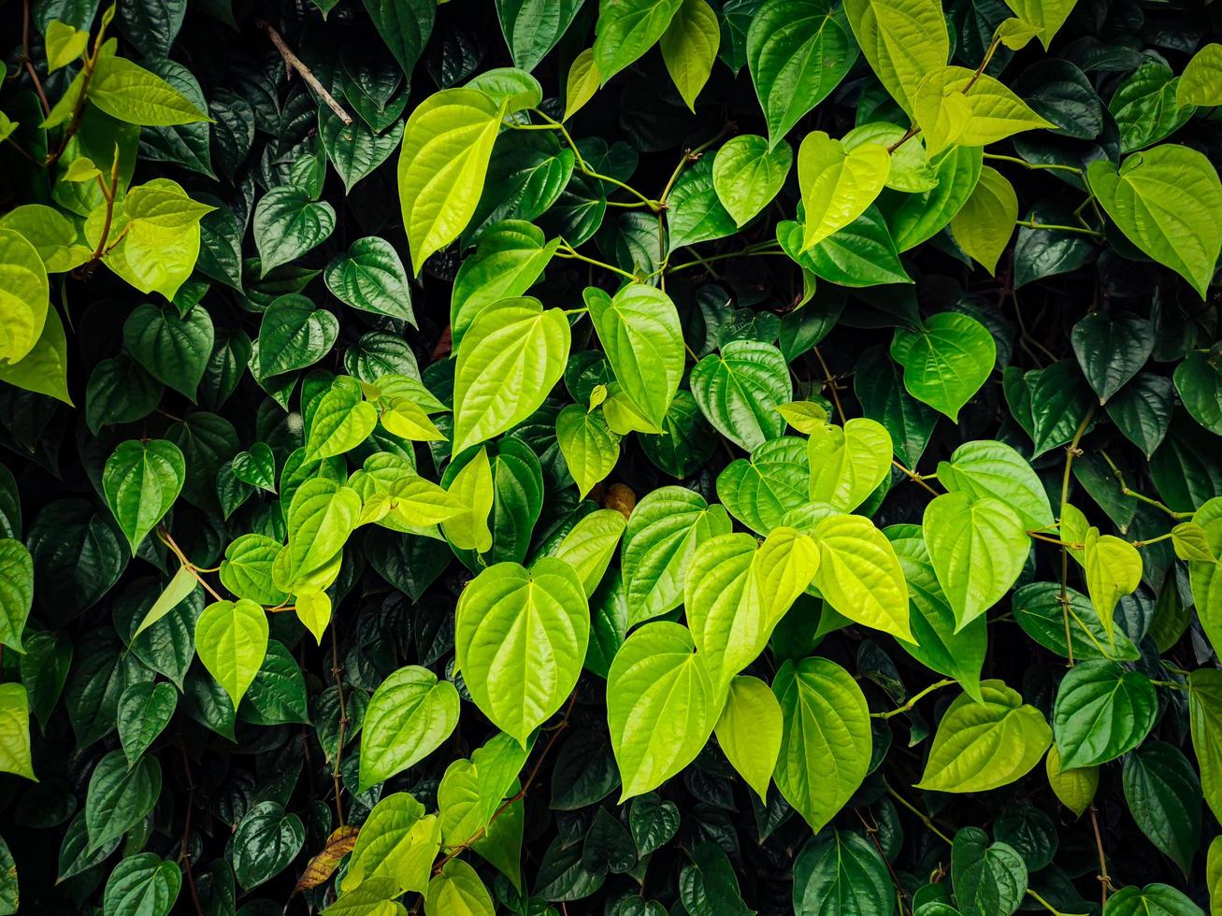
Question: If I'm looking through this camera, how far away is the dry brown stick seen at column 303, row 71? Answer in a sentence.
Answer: The depth of the dry brown stick seen at column 303, row 71 is 26.8 inches.

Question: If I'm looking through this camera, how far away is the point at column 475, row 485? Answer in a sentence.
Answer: The depth of the point at column 475, row 485 is 25.2 inches.

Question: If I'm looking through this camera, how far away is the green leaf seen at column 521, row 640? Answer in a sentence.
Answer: The depth of the green leaf seen at column 521, row 640 is 24.5 inches.

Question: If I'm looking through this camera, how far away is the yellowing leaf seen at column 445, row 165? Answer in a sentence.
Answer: The depth of the yellowing leaf seen at column 445, row 165 is 24.4 inches.

